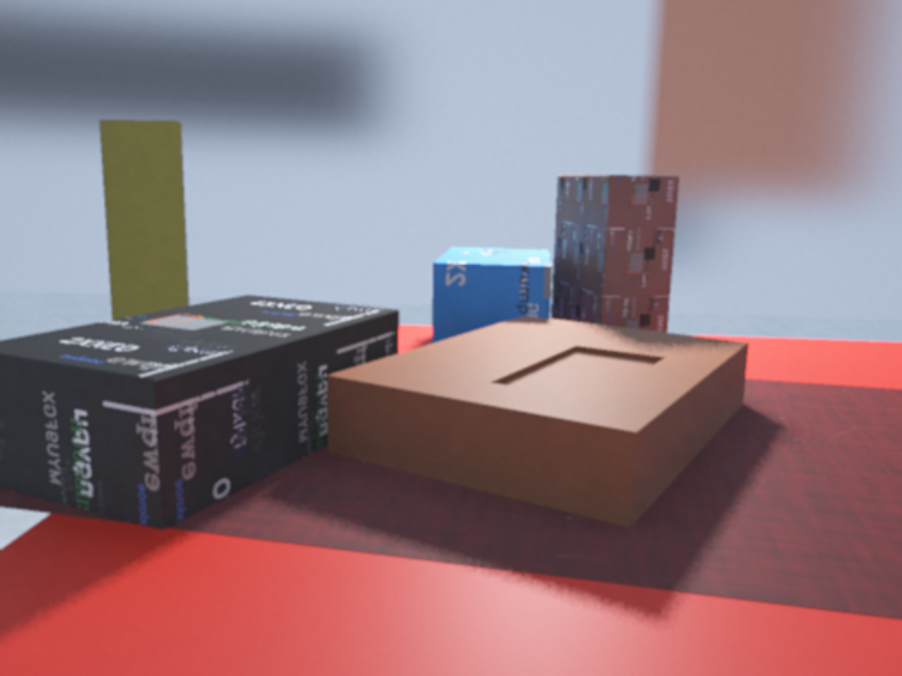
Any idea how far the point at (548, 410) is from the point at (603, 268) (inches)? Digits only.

10.8

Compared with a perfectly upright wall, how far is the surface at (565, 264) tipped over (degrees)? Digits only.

0

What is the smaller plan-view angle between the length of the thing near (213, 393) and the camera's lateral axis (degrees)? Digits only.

65

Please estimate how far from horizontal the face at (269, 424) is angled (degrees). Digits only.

90

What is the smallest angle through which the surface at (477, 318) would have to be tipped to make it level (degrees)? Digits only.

90

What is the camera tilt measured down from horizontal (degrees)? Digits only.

11

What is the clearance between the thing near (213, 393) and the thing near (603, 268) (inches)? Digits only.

7.7

